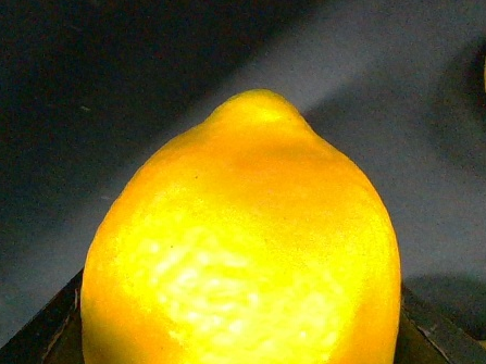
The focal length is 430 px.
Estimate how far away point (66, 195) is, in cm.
19.4
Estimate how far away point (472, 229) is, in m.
0.156
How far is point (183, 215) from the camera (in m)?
0.071
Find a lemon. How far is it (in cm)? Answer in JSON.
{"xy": [246, 238], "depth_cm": 6.8}
